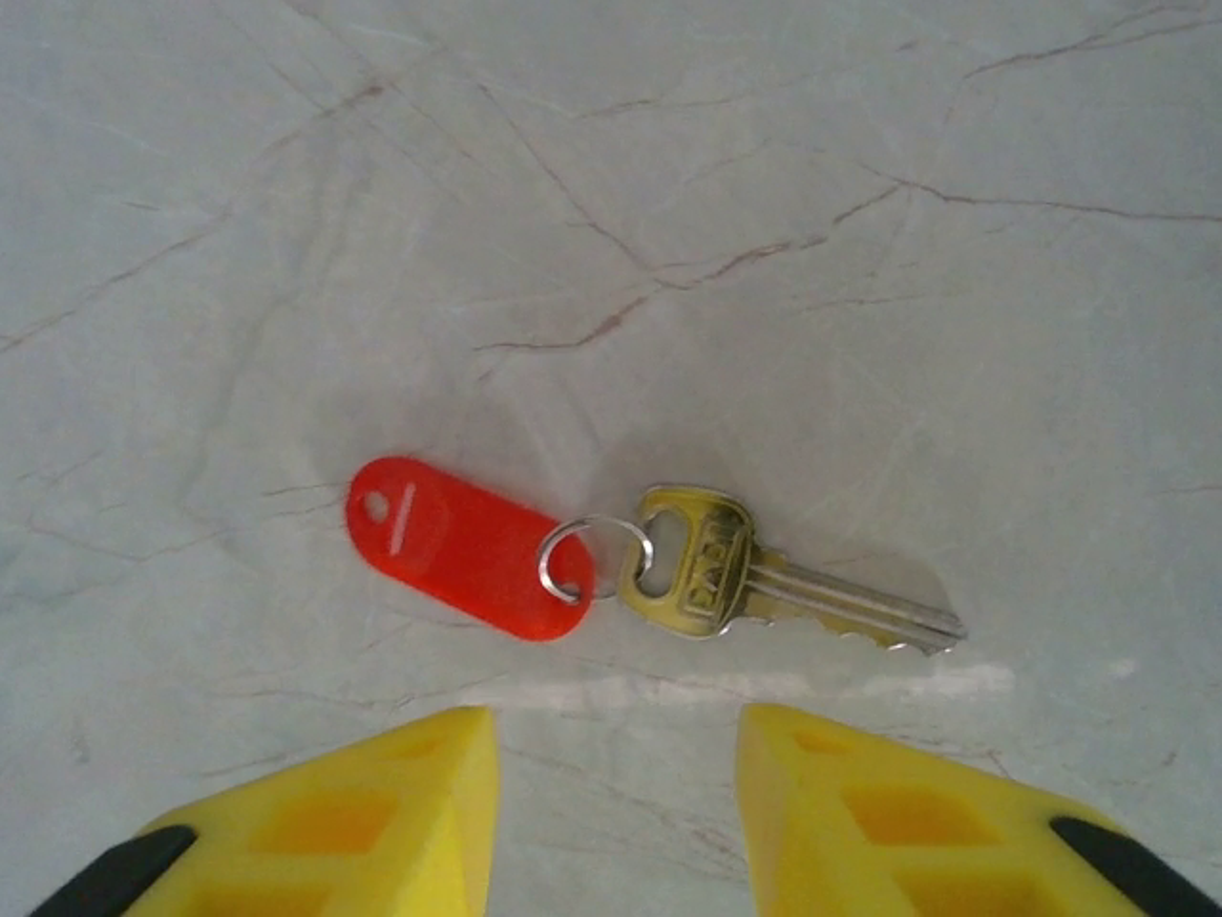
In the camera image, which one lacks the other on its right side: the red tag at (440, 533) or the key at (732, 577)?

the key

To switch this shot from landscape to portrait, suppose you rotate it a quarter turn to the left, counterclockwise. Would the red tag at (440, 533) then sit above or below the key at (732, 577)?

below

